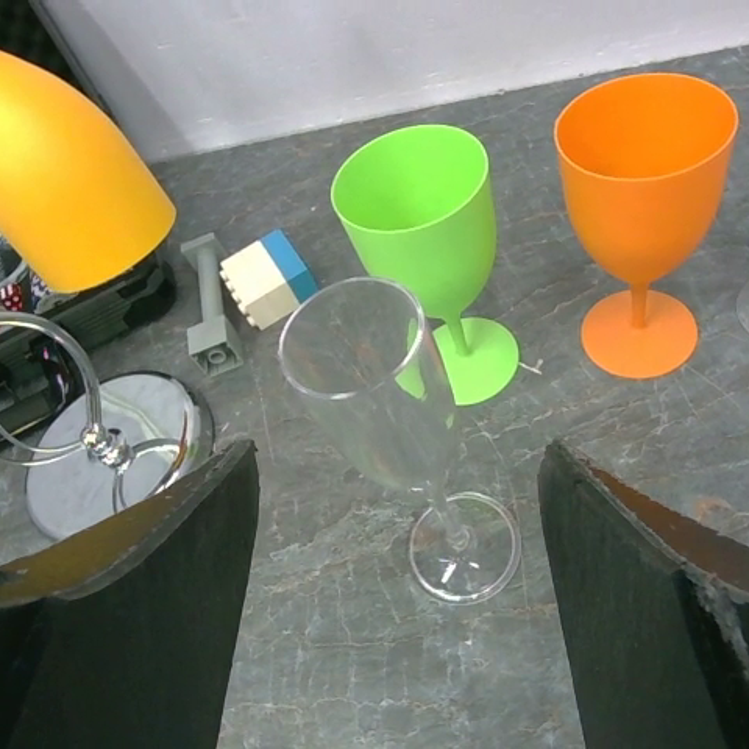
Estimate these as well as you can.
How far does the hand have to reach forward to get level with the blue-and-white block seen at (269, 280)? 31.5 cm
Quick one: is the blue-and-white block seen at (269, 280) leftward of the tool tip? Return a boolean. true
